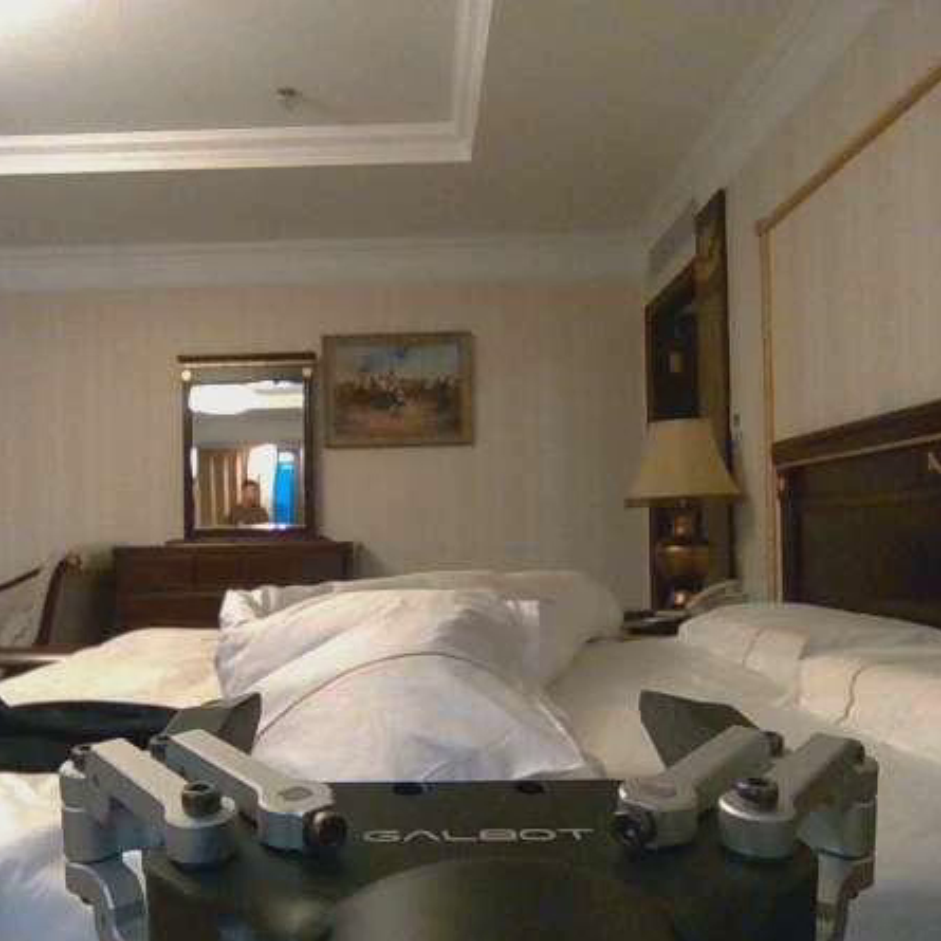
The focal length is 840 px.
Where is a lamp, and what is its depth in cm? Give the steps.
Position in the image: (684, 470)
Opposite edges: (651, 422), (708, 561)
Apparent size = sqrt((708 - 651)**2 + (561 - 422)**2) = 150 px
Real size ~ 53.7 cm
Distance from the camera = focal length * real size / apparent size = 840 * 53.7 / 150 = 300.7 cm
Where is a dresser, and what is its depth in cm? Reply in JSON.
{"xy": [172, 586], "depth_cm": 377.6}
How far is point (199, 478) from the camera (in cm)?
421.0
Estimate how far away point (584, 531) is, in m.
4.191
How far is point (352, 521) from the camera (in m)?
4.216
